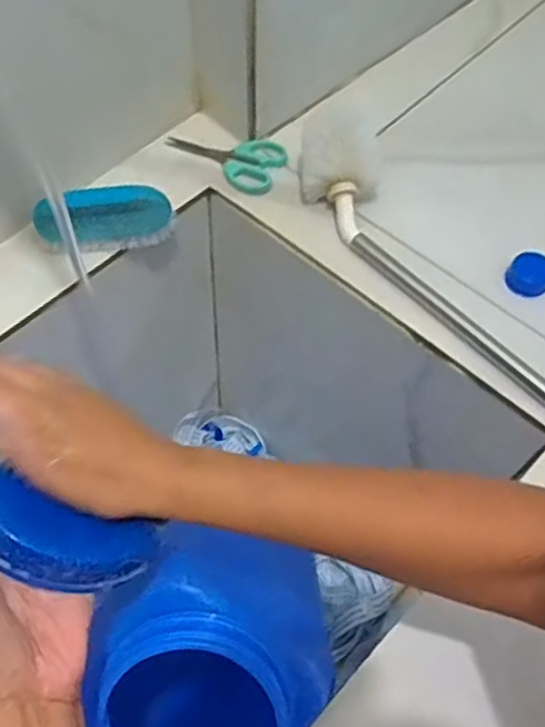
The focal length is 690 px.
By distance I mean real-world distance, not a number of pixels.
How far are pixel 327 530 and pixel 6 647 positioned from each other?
0.17 meters

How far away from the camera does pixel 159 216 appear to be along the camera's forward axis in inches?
25.80

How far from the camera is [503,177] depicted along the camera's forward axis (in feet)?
2.43

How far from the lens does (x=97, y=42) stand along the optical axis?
64.8 cm

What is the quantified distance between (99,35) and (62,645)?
1.744 feet

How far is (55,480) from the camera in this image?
0.34m

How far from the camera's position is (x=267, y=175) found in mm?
709

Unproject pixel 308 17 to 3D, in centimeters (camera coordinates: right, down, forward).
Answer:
(3.2, -30.9, 69.1)

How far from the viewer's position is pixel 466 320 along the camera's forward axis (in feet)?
2.01

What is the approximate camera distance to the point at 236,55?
0.67m

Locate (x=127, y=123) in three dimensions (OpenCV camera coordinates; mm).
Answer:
(-139, -222, 697)

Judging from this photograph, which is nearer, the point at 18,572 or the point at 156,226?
the point at 18,572

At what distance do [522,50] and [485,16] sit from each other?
0.445 feet

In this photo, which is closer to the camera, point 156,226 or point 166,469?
point 166,469

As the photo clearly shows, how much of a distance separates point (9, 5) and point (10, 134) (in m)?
0.09

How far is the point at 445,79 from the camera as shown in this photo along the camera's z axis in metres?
0.80

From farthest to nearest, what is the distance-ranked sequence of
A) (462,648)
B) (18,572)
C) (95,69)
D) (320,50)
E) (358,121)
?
1. (358,121)
2. (320,50)
3. (95,69)
4. (462,648)
5. (18,572)

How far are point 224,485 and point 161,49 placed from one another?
474 millimetres

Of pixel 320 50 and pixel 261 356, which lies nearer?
pixel 320 50

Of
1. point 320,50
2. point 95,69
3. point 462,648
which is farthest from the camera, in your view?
point 320,50

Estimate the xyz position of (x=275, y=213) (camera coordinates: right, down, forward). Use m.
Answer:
(0.002, -0.138, 0.690)

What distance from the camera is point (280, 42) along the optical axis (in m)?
0.68

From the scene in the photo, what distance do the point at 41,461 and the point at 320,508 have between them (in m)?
0.14
